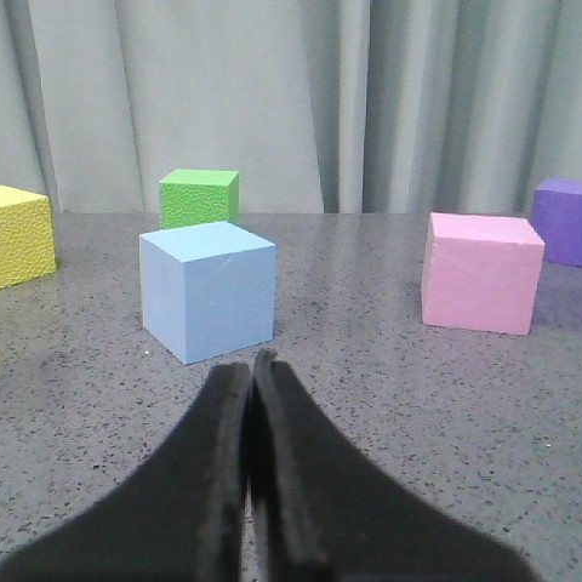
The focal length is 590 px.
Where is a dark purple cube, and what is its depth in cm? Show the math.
Pixel: (572, 211)
Edge pixels: (565, 263), (579, 180)
Span in the image = sqrt((579 - 565)^2 + (263 - 180)^2) = 84 px
Real span ≈ 7.3 cm
Depth = focal length * real span / span in the image = 590 * 7.3 / 84 = 51.3 cm
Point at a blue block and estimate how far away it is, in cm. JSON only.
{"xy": [206, 273], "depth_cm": 32.0}
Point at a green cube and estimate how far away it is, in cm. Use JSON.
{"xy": [195, 197], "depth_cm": 50.0}
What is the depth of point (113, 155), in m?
0.624
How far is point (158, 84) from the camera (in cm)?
60.6
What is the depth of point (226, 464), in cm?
8.0
